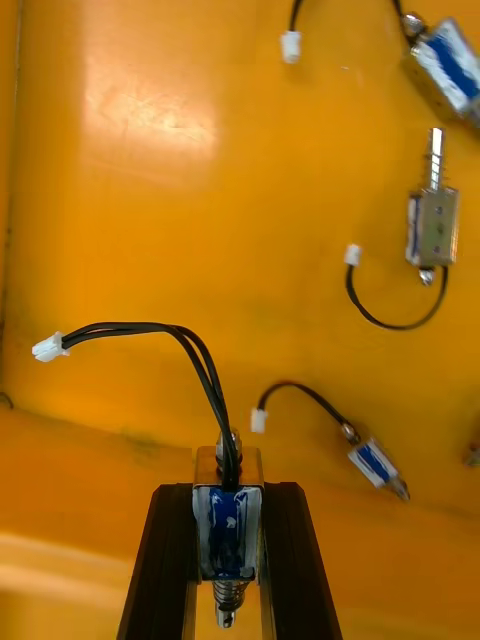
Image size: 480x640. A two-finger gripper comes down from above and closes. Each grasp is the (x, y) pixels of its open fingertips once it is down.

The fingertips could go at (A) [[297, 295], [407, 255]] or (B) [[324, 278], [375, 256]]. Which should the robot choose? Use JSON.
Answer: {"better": "B", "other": "blocked"}

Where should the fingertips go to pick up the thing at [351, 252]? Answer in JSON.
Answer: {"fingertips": [[318, 288], [380, 273]]}

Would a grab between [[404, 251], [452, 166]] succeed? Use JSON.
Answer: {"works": false, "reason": "too_narrow"}

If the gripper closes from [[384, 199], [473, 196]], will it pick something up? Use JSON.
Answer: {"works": true}

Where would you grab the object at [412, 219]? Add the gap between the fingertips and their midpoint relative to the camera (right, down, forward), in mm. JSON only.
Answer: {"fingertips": [[382, 211], [473, 209]], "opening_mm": 37, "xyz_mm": [81, -41, 161]}

